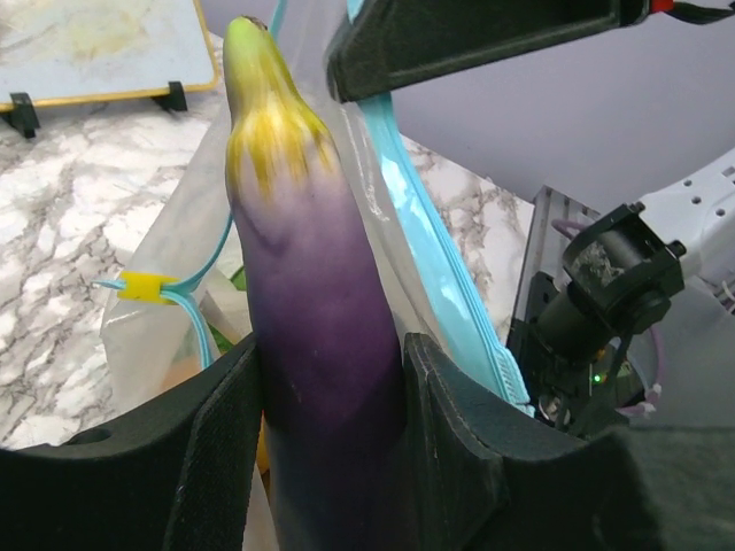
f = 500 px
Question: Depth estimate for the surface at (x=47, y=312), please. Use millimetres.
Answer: approximately 333 mm

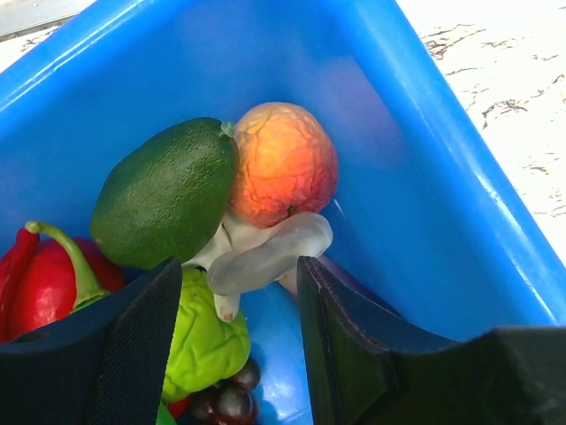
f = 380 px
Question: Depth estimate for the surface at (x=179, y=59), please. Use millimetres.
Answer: approximately 140 mm

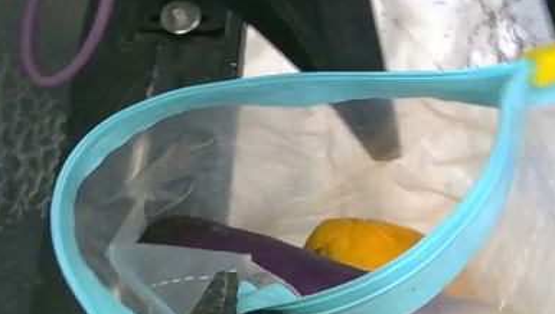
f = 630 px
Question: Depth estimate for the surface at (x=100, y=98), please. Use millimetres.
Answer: approximately 467 mm

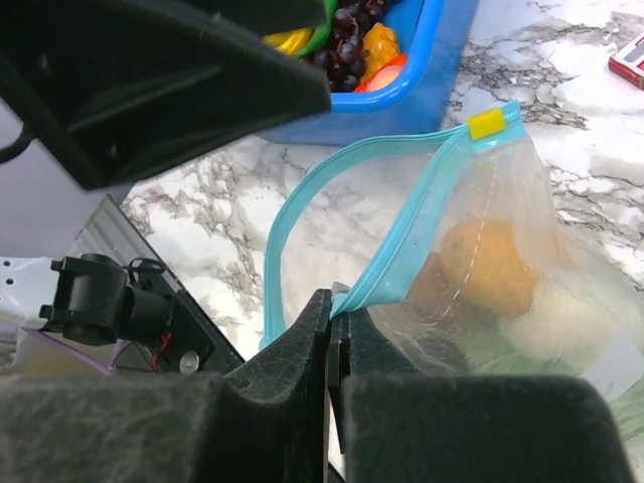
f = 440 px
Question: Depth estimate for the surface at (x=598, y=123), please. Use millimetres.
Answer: approximately 358 mm

